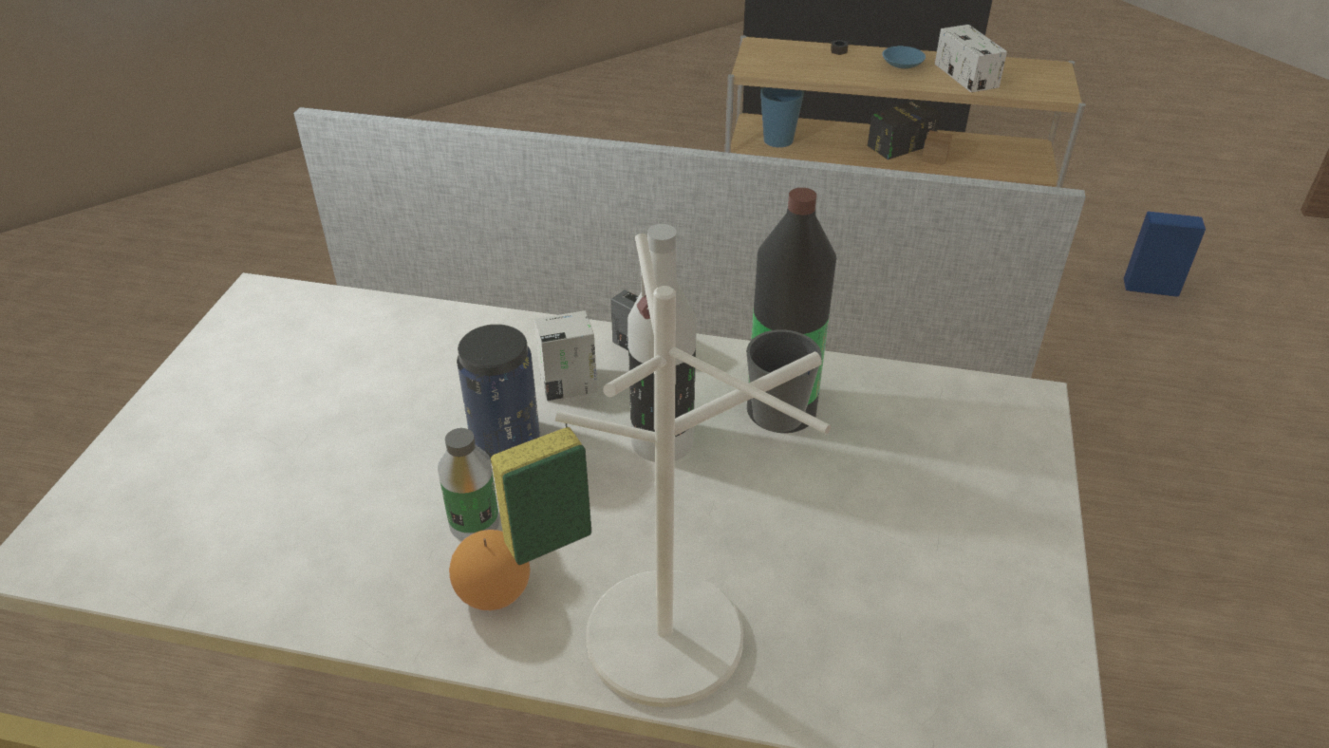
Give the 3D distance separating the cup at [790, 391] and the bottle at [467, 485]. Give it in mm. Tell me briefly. Roughly 375 mm.
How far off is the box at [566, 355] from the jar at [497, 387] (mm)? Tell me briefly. About 143 mm apart.
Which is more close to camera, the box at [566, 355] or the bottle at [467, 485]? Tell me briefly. The nearer one is the bottle.
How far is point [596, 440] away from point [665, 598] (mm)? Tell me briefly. About 315 mm.
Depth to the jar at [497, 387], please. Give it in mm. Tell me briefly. Looks like 1172 mm.
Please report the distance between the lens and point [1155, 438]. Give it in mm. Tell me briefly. Approximately 2549 mm.
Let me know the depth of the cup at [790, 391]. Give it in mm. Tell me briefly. That's 932 mm.
